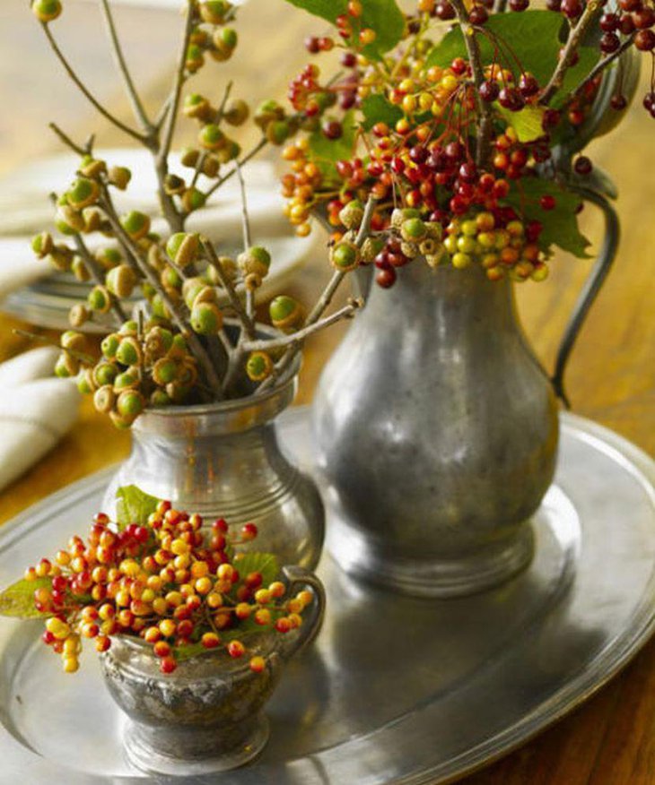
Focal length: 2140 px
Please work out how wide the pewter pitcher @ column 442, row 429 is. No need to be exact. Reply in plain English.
To grasp the pewter pitcher @ column 442, row 429, the gripper must open about 12 centimetres.

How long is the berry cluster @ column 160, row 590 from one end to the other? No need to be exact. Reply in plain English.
From one end to the other, the berry cluster @ column 160, row 590 is roughly 12 centimetres.

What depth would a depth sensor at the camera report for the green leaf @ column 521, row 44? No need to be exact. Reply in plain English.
The depth of the green leaf @ column 521, row 44 is 95 centimetres.

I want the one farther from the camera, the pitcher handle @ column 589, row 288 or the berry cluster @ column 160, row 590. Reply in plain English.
Out of the pitcher handle @ column 589, row 288 and the berry cluster @ column 160, row 590, the one further from the camera is the pitcher handle.

